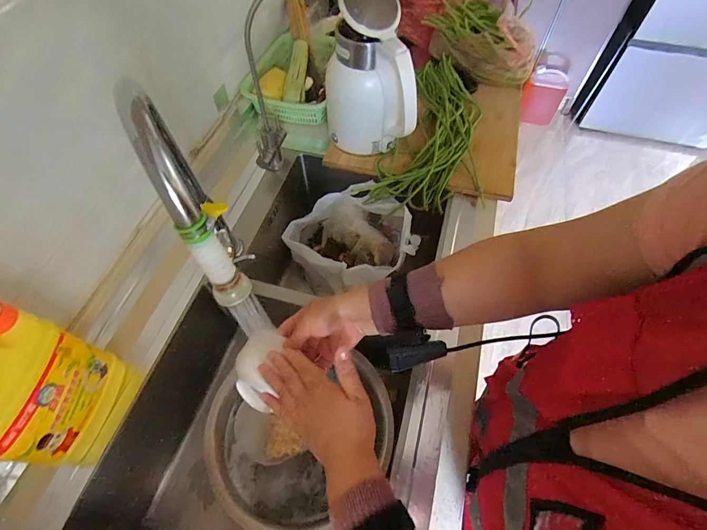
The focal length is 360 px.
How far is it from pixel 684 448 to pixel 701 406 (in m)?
0.03

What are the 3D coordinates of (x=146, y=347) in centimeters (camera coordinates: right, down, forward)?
(-33.0, 13.2, 57.4)

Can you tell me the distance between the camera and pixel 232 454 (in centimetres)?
57.3

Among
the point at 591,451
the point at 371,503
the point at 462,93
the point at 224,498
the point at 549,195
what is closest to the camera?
the point at 591,451

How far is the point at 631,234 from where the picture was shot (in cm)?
29.5

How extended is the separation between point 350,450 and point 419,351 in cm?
13.5

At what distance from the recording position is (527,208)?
72.04 inches

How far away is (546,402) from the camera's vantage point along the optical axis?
0.32 metres

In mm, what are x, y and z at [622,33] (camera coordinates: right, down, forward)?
(1215, -1044, 1622)

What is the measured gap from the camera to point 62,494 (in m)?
0.50

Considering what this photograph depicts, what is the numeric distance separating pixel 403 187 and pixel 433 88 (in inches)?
11.57

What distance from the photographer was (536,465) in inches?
12.08

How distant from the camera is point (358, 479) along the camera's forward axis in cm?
33.2

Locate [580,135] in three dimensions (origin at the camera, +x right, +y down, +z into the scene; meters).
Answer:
(1.173, -0.669, 1.857)

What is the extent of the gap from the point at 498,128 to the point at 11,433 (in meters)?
0.94

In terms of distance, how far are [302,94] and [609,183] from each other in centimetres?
169.3

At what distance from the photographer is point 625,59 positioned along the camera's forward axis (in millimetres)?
1556

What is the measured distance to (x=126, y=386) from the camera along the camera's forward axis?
21.50 inches

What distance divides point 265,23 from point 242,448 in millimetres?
968

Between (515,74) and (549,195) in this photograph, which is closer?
(515,74)

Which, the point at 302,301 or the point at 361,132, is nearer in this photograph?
the point at 302,301

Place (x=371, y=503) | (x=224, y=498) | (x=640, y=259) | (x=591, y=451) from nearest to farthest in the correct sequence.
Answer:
(x=591, y=451)
(x=640, y=259)
(x=371, y=503)
(x=224, y=498)

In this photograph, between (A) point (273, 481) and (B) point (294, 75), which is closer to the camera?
(A) point (273, 481)
